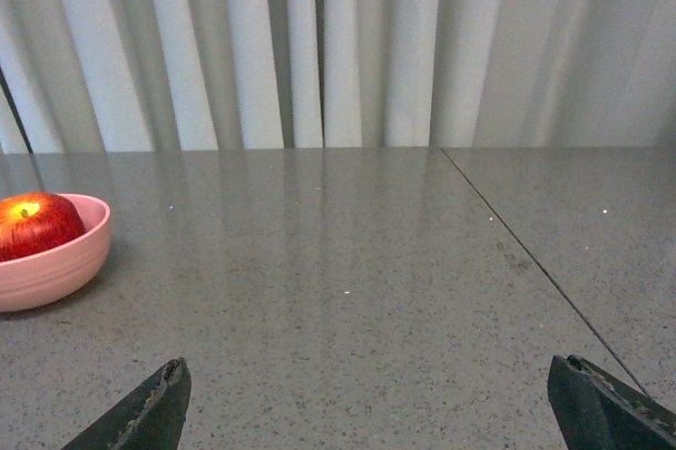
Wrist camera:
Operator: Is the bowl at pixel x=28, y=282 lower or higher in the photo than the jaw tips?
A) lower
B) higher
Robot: B
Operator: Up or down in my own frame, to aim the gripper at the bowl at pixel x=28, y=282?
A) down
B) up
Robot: A
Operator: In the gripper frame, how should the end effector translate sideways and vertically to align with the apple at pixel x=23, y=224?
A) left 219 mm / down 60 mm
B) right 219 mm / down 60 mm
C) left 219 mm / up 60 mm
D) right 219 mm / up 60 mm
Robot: A
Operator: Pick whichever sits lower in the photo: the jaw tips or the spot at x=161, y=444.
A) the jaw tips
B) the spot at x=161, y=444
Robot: B
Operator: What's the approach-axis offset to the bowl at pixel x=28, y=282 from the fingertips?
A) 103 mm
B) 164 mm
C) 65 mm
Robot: B
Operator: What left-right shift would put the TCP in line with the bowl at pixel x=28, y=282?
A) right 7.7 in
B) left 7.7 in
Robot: B
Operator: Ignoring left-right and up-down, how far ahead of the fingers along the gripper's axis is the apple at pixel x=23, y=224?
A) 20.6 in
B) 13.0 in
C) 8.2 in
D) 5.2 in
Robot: C
